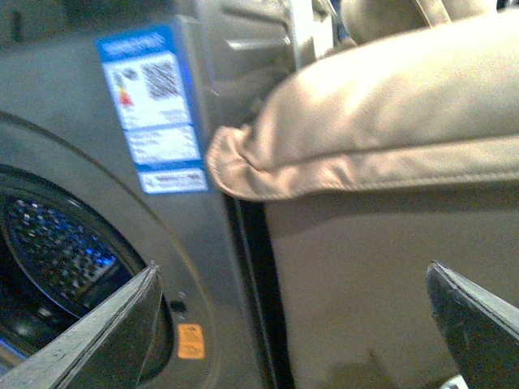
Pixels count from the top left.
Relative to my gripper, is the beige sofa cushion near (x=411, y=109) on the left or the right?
Right.
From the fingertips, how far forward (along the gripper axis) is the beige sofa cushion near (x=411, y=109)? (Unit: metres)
0.149 meters.
